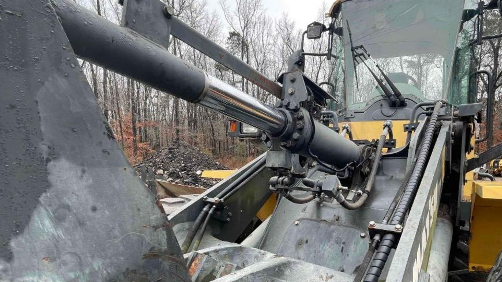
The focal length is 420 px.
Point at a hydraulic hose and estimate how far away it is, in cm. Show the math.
Pixel: (417, 169)
Edge pixels: (397, 223), (441, 103)
Size in the image = √((441 − 397)² + (223 − 103)²) = 128 px
Physical size ≈ 67.9 cm
Distance from the camera = focal length × physical size ÷ size in the image = 420 × 67.9 ÷ 128 = 222.8 cm
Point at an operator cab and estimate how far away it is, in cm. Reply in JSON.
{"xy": [404, 49], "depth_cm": 402.0}
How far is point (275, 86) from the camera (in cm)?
239.8
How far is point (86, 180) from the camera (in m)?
1.314
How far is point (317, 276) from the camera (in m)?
1.980
